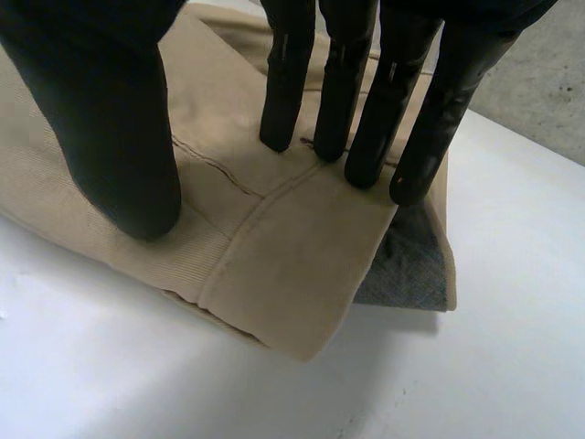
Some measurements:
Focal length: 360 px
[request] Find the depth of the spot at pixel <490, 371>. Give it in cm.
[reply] About 17.6 cm from the camera.
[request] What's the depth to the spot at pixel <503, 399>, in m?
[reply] That's 0.168 m.
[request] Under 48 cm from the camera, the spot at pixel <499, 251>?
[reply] Yes
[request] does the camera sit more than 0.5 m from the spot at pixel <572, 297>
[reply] No
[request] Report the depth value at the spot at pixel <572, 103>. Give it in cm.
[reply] I'd say 48.6 cm.
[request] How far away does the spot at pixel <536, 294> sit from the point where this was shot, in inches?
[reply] 8.7 in from the camera.
